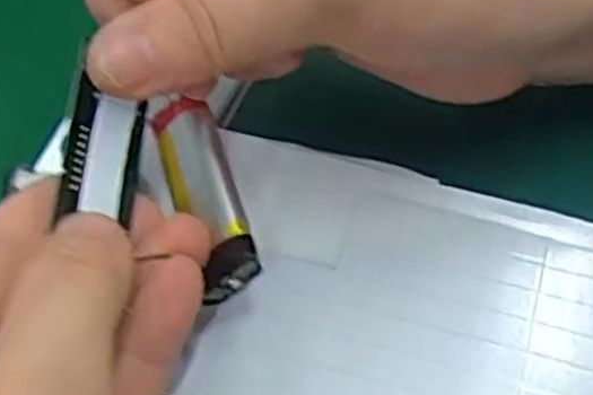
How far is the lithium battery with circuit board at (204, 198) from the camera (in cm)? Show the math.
Endpoints: (164, 102), (227, 300)
Physical size ≈ 4.9 cm
Apparent size = √((227 − 164)² + (300 − 102)²) = 208 px
Focal length ≈ 880 px
Depth = focal length × physical size / apparent size = 880 × 4.9 / 208 = 20.7 cm
